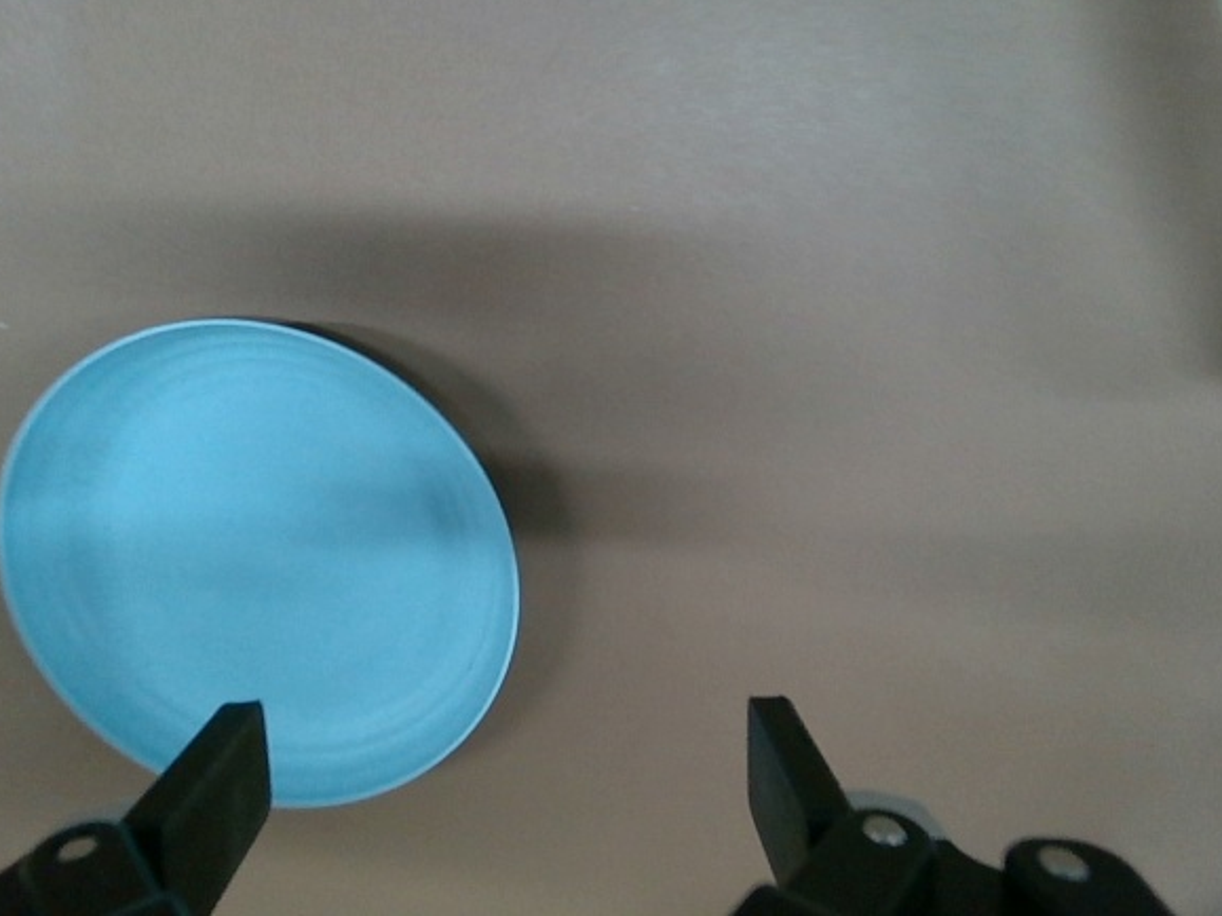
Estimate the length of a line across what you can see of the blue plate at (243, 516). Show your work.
True size ≈ 20.5 cm
Opposite edges: (1, 487), (515, 629)
Apparent size = √((515 - 1)² + (629 - 487)²) = 533 px
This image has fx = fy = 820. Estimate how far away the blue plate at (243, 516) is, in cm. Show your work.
Depth = focal length · true size / apparent size = 820 · 20.5 / 533 = 31.5 cm
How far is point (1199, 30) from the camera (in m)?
0.244
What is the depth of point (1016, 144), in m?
0.258
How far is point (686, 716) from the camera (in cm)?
32.6
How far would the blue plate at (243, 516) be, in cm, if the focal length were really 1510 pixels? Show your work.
Depth = focal length · true size / apparent size = 1510 · 20.5 / 533 = 58.1 cm
